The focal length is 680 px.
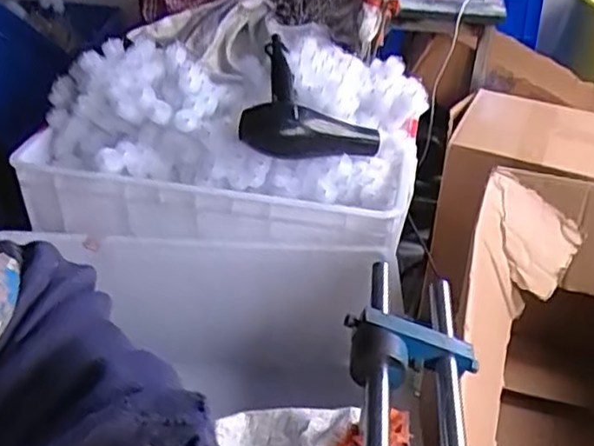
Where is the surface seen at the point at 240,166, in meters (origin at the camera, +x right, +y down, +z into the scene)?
(-0.089, -0.088, 1.061)

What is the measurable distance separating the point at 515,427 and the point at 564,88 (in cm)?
95.8

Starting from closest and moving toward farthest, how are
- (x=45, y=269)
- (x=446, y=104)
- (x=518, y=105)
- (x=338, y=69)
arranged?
(x=45, y=269)
(x=338, y=69)
(x=518, y=105)
(x=446, y=104)

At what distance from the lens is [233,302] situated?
3.342 feet

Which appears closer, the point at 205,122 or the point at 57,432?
the point at 57,432

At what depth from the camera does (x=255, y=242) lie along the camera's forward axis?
3.265ft

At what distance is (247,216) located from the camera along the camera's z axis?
1.000 metres

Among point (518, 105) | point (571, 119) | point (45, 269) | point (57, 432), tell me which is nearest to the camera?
point (57, 432)

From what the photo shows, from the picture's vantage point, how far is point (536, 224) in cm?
91.2

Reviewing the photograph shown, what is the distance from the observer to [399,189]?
1.052 metres

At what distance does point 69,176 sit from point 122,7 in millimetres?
1695

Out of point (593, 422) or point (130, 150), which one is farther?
point (130, 150)

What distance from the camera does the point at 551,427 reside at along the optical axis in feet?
3.087

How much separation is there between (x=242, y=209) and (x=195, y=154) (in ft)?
0.444

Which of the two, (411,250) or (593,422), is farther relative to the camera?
(411,250)

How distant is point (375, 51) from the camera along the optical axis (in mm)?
1374

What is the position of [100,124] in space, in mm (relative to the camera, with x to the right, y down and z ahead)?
(-328, -164, 1132)

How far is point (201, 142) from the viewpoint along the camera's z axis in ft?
3.476

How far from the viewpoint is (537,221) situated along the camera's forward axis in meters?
0.916

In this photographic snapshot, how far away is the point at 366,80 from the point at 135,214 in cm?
46.2

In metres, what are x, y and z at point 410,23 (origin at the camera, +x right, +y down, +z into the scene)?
(0.246, -0.434, 1.463)

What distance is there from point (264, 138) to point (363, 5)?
499 mm

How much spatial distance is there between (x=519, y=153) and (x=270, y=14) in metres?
0.583
